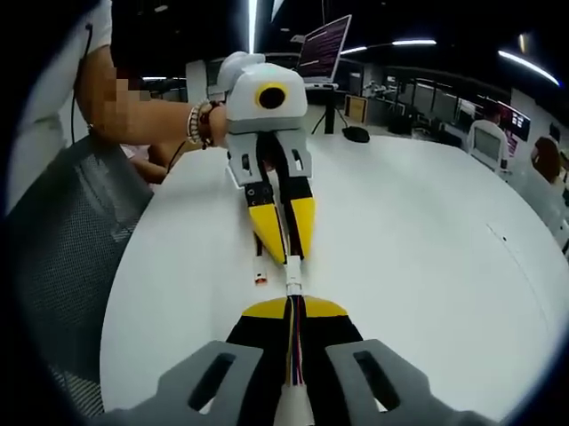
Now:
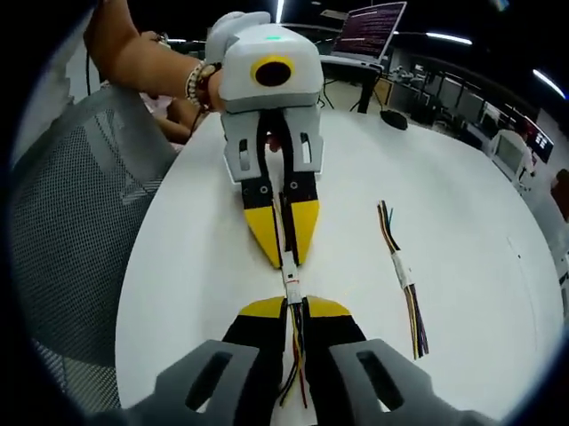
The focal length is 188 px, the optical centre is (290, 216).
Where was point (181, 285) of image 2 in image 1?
[150, 299]
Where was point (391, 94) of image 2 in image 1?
[367, 110]
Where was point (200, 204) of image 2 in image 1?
[168, 235]
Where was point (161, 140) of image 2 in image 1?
[139, 182]
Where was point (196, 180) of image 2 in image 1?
[166, 215]
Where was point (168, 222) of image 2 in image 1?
[143, 251]
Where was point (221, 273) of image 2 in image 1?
[180, 289]
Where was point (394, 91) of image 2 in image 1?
[369, 107]
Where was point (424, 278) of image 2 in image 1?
[376, 281]
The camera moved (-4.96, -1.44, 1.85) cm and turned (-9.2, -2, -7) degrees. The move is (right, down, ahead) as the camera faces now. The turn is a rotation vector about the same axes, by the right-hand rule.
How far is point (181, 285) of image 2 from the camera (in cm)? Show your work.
Same point in image 1: (150, 299)
Lens distortion: too large to triangulate
Depth by eye: about 12.6 cm
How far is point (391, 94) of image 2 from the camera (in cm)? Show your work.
Same point in image 1: (367, 110)
Lens distortion: too large to triangulate
Depth by eye: about 331.4 cm
